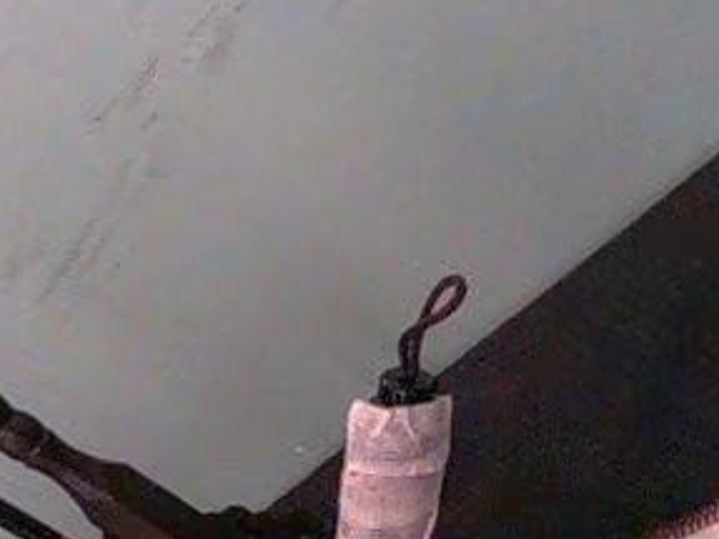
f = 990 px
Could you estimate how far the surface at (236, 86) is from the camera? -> 38.1cm
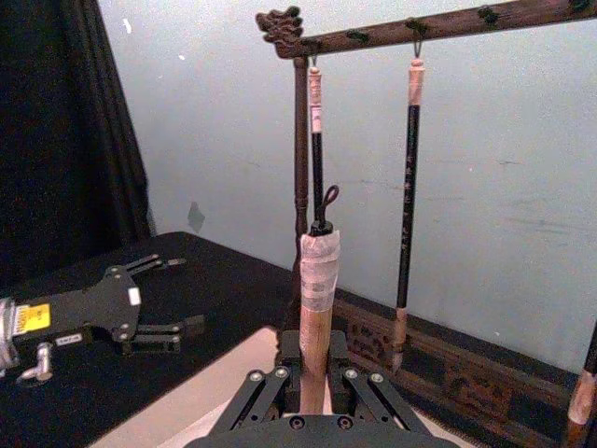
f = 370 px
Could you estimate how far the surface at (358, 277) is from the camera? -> 55.8cm
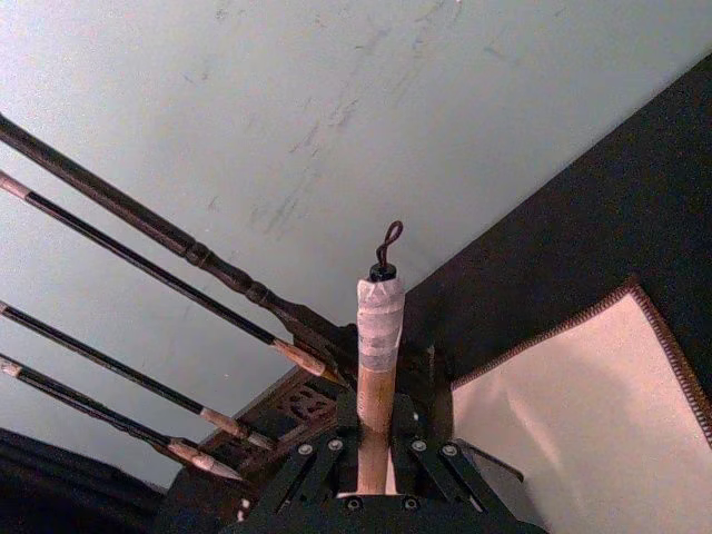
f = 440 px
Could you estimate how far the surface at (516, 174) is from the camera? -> 37.4cm
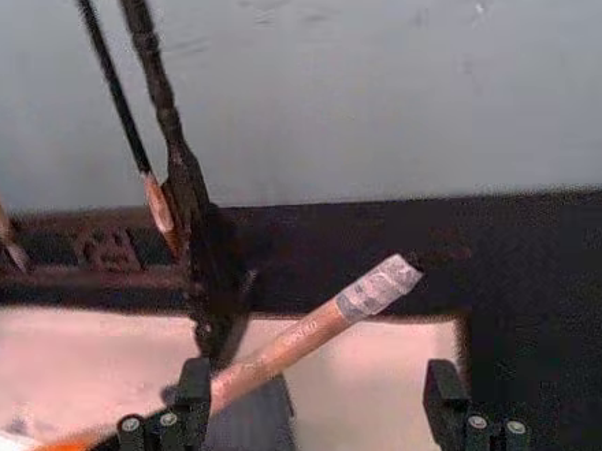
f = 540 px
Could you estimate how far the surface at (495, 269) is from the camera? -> 37.7cm
